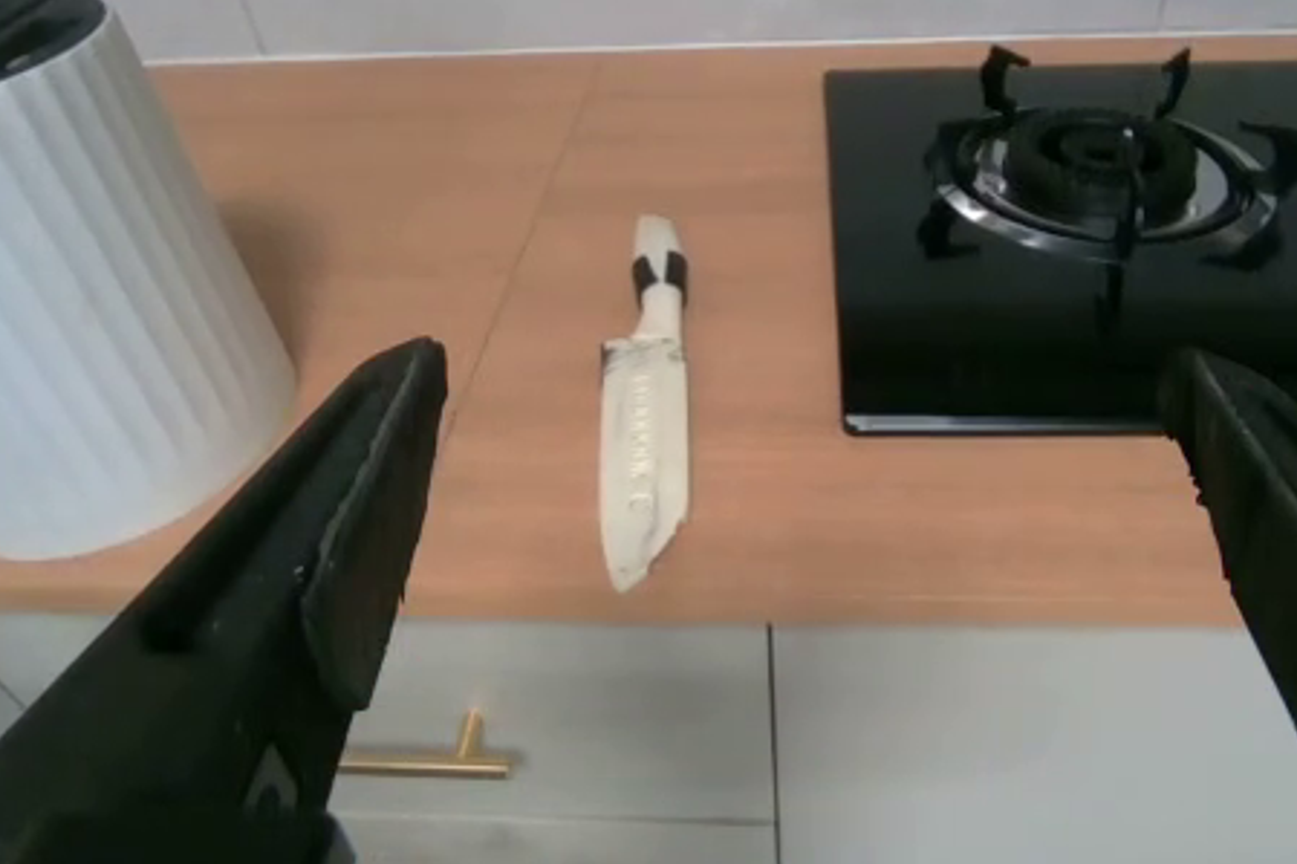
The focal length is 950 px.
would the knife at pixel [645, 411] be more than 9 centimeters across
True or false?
false

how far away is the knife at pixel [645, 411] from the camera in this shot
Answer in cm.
42.1 centimeters

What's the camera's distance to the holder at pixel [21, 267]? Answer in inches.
13.4 inches

